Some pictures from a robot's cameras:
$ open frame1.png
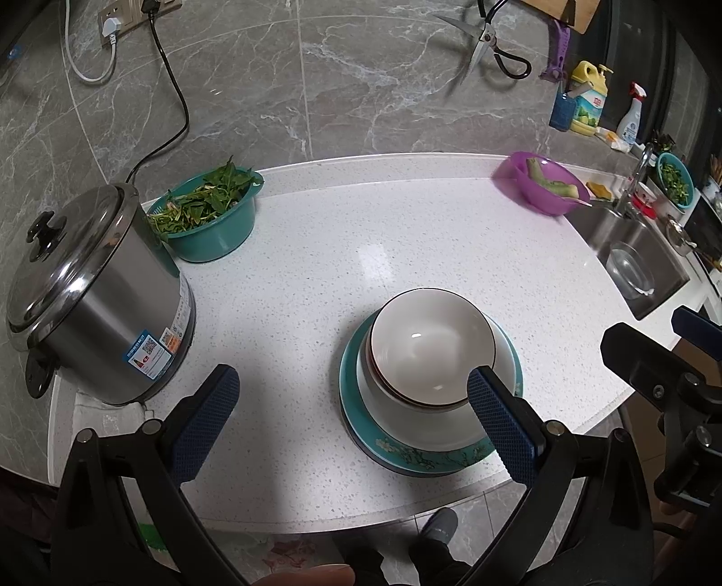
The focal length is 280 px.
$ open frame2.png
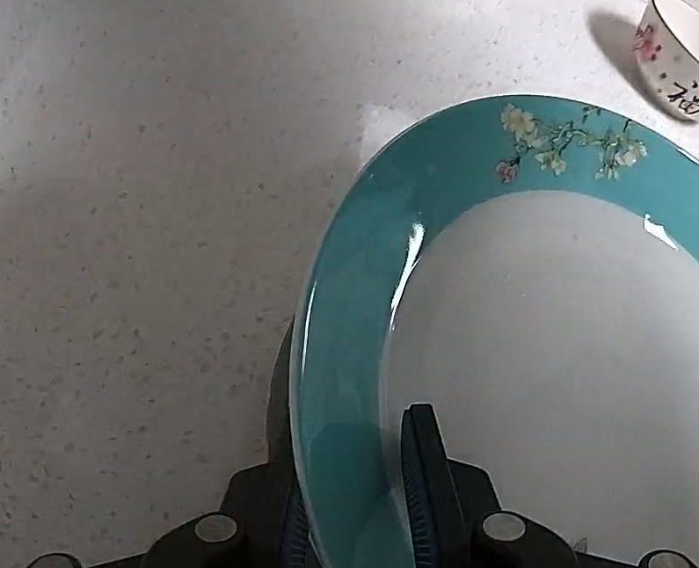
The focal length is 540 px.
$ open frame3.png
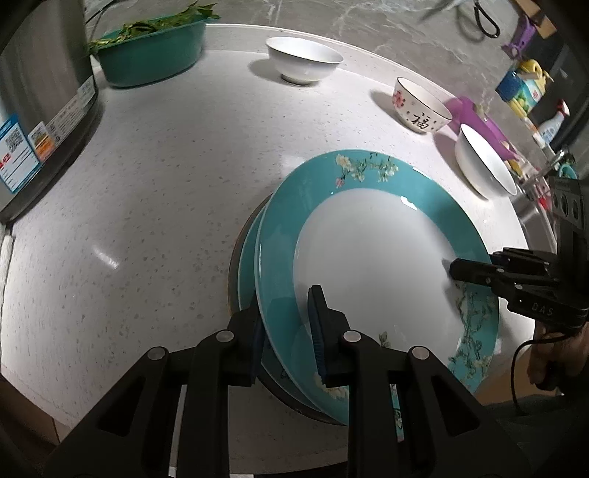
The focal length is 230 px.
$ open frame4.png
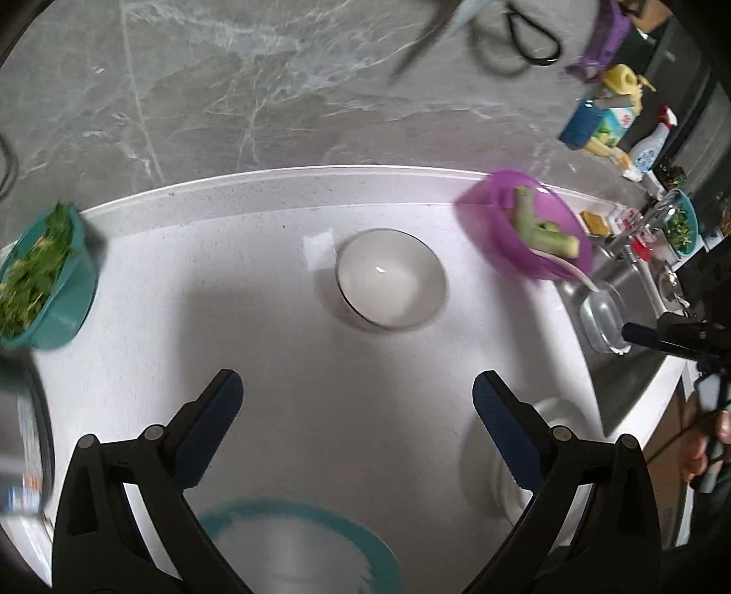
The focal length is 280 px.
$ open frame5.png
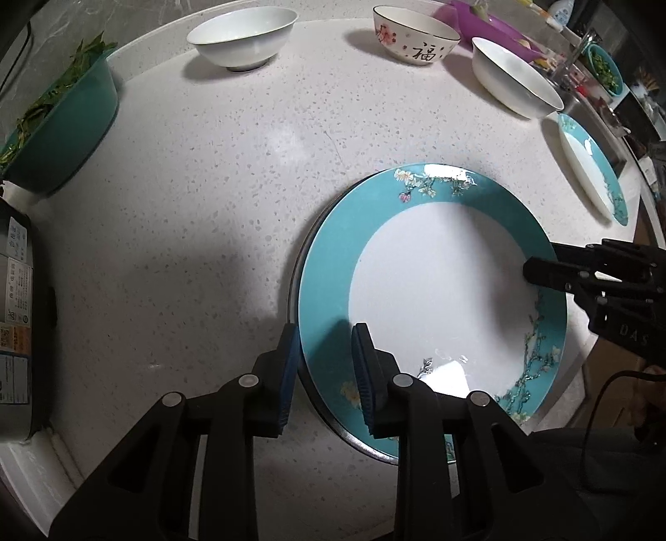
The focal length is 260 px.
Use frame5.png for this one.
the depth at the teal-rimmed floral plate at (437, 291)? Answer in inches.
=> 6.0
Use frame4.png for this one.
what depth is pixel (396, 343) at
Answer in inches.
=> 12.0
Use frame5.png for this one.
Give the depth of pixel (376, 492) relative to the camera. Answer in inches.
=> 4.8
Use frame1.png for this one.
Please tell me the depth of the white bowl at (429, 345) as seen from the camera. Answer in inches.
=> 12.4
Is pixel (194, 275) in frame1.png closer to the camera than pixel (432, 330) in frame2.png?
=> no
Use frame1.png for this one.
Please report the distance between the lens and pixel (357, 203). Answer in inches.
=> 23.7
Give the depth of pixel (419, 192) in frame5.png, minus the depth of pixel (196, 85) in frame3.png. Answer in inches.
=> -2.9
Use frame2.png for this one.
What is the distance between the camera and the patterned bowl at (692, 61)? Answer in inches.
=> 12.3
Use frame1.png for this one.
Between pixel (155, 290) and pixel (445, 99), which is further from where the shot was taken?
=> pixel (445, 99)
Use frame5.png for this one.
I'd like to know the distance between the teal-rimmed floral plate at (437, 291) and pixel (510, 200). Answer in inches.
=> 3.8
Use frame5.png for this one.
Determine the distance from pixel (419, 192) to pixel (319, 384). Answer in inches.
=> 5.5
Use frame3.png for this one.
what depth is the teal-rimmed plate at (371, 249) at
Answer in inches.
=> 6.5
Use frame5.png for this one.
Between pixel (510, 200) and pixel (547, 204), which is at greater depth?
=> pixel (547, 204)
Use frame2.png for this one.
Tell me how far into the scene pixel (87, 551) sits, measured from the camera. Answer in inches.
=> 5.7
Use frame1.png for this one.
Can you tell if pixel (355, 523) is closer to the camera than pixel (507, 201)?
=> yes
